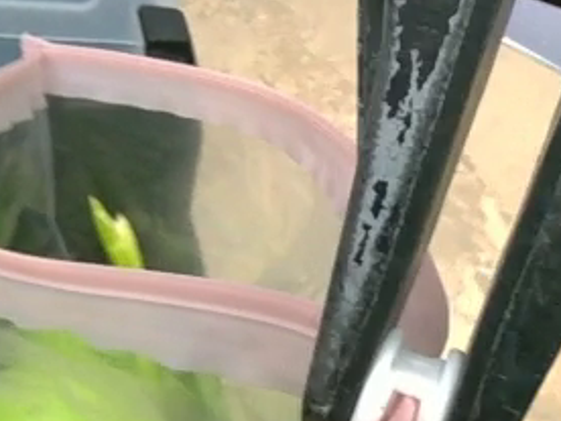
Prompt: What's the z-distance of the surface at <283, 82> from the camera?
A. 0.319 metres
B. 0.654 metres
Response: B. 0.654 metres

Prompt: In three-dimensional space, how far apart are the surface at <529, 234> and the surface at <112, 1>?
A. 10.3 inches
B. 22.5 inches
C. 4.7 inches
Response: A. 10.3 inches

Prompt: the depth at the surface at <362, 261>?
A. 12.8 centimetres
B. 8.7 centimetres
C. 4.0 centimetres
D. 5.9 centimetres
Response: B. 8.7 centimetres

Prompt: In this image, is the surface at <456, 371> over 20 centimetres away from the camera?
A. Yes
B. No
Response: B. No

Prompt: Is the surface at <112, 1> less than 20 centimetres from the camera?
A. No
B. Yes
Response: A. No

